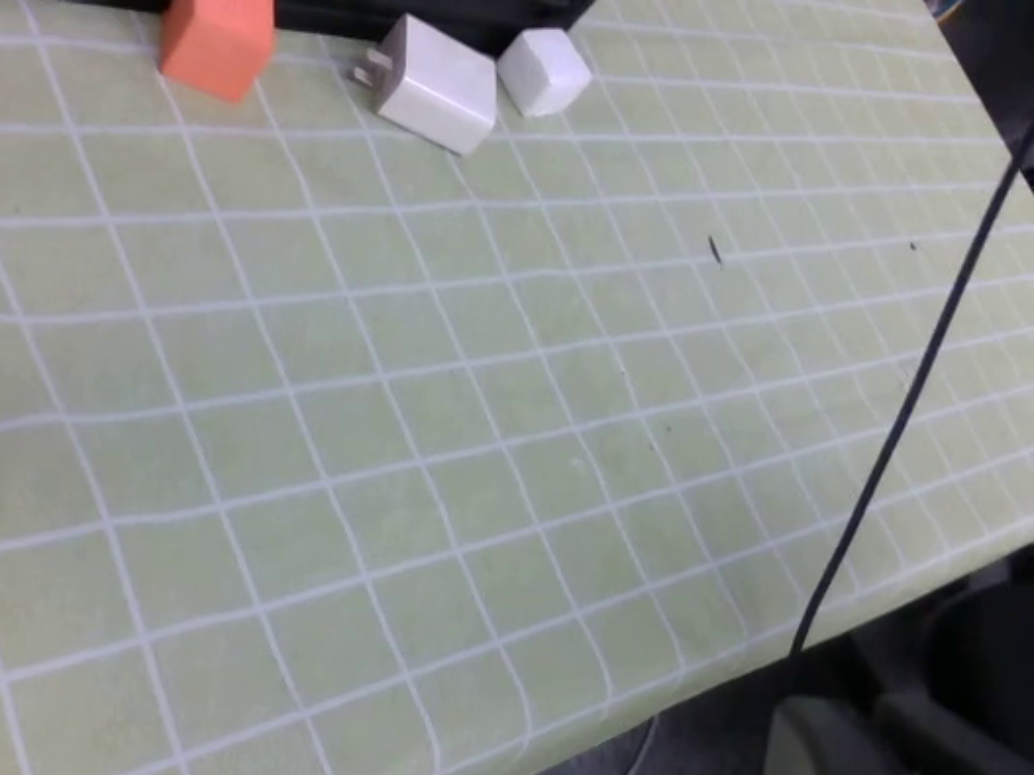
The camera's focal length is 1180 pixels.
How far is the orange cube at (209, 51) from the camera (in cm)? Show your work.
Actual size ≈ 4.5 cm
Opposite edges: (161, 51), (271, 51)
Size in pixels = 271 - 161 = 110 px
Depth = focal length · actual size / size in pixels = 1180 · 4.5 / 110 = 48.3 cm
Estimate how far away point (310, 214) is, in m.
0.51
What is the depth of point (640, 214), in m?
0.65
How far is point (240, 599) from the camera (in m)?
0.41
